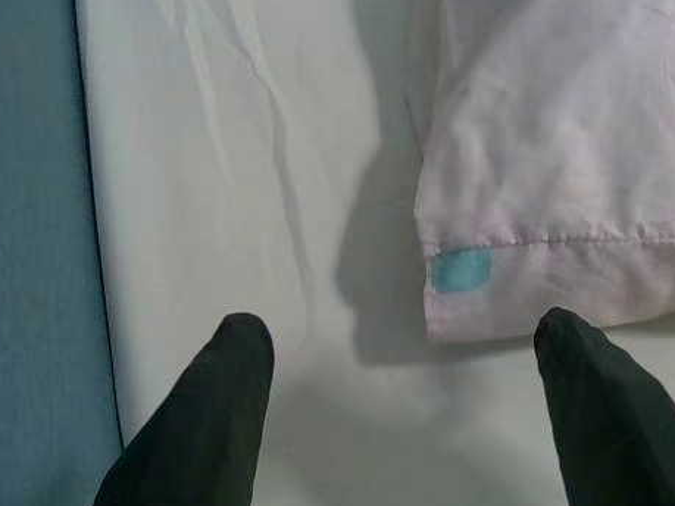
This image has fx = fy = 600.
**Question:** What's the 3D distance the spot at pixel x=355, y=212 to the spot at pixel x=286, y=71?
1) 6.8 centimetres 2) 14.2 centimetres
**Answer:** 2) 14.2 centimetres

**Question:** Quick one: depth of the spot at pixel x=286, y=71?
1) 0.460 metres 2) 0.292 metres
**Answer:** 1) 0.460 metres

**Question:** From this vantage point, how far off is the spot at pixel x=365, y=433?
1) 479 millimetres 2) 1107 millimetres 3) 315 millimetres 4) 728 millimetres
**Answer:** 3) 315 millimetres

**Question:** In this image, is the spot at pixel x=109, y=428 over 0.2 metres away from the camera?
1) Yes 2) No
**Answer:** 1) Yes

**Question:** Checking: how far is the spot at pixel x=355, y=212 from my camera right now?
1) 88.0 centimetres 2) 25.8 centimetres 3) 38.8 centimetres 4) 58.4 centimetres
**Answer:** 3) 38.8 centimetres

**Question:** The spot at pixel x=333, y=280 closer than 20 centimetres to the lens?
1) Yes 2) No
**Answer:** 2) No

